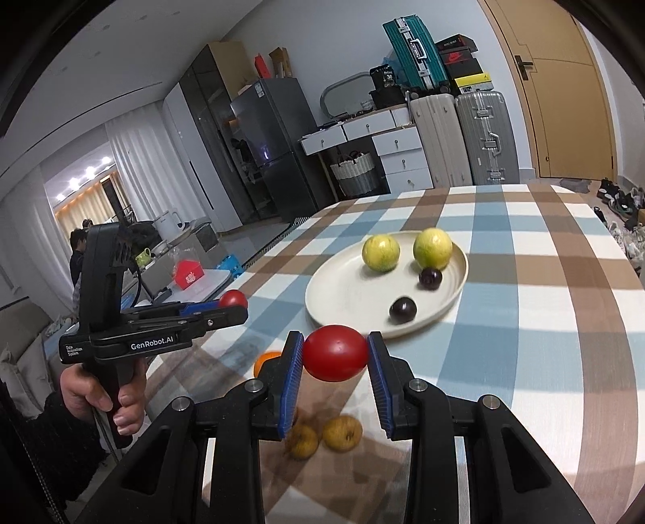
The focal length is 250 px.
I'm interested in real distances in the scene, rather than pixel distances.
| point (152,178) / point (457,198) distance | 369 centimeters |
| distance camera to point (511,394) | 14 centimeters |
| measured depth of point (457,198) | 46 centimeters |
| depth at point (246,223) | 304 centimeters |
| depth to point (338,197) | 217 centimeters |
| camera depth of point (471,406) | 7 centimeters |
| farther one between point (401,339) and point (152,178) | Point (152,178) |
